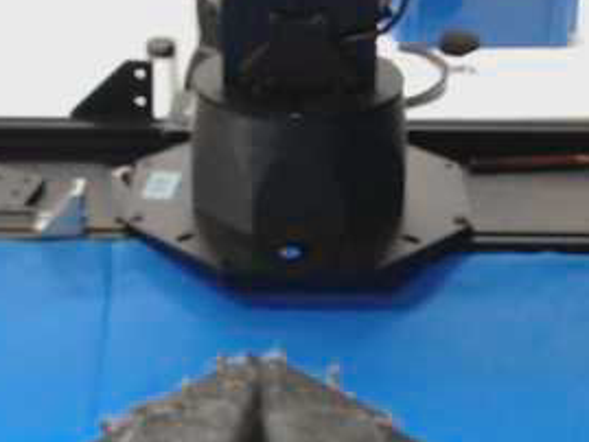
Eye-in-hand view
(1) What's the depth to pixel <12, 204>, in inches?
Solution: Roughly 34.5 in from the viewpoint.
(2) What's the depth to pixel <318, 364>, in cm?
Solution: I'd say 71.4 cm.
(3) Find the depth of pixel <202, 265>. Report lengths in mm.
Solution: The depth is 779 mm.
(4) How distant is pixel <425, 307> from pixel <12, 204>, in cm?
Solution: About 27.3 cm.
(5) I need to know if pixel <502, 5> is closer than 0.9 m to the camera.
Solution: No.
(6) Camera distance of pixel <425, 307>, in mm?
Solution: Estimated at 767 mm.
